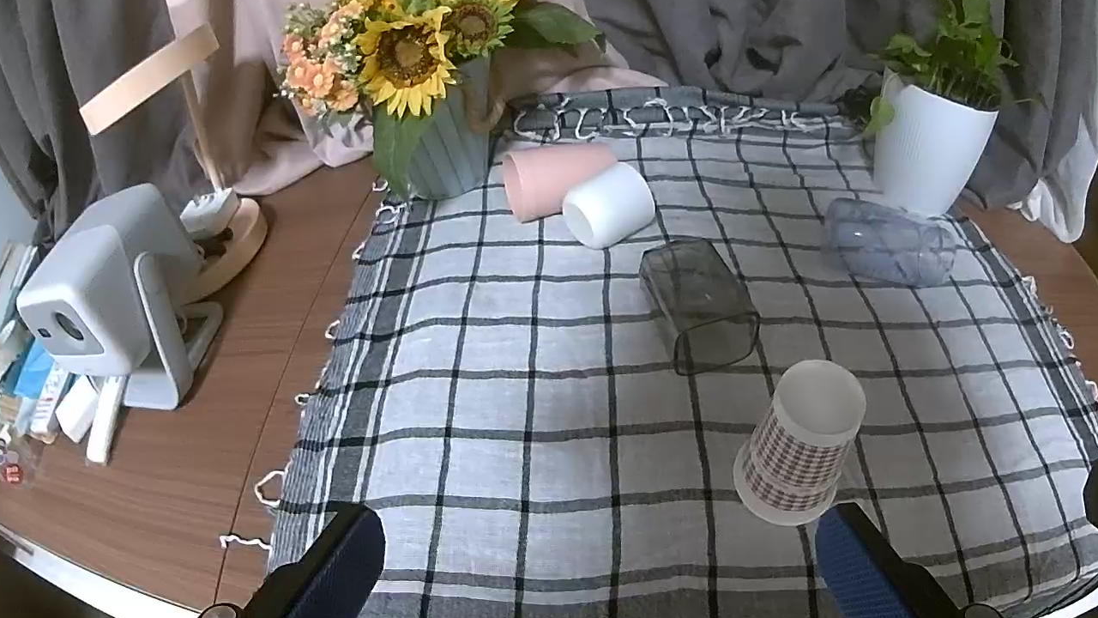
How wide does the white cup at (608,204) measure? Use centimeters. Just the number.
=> 8.2
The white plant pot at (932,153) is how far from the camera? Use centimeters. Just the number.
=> 45.0
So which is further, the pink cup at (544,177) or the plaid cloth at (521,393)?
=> pink cup
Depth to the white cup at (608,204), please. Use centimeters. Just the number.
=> 45.0
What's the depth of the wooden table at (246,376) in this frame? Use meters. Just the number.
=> 0.418
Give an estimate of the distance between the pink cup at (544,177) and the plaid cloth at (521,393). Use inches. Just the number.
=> 8.4
